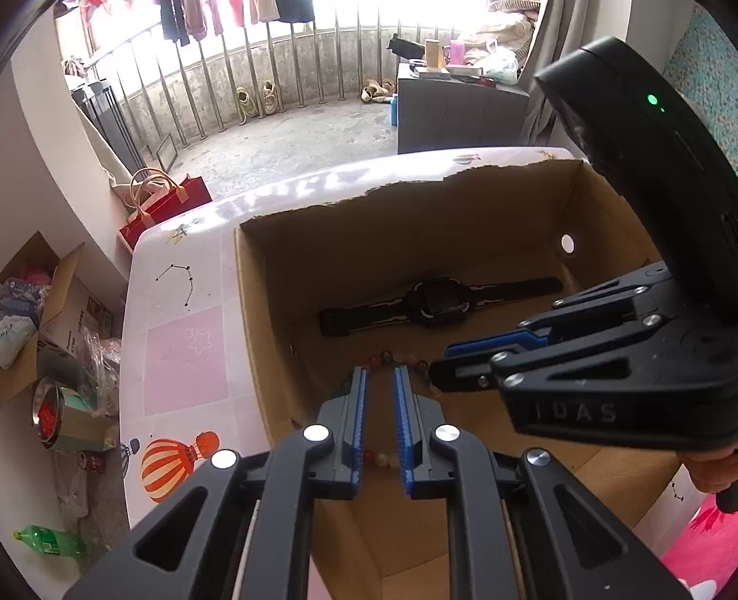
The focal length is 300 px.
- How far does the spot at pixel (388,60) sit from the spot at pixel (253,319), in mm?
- 2306 millimetres
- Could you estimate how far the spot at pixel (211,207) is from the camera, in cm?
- 36.0 centimetres
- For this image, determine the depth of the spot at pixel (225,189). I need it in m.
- 1.300 metres
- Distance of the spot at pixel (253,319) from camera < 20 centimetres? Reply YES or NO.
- YES
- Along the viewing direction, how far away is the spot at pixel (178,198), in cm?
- 87.9 centimetres
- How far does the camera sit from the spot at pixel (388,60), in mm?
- 1618 millimetres
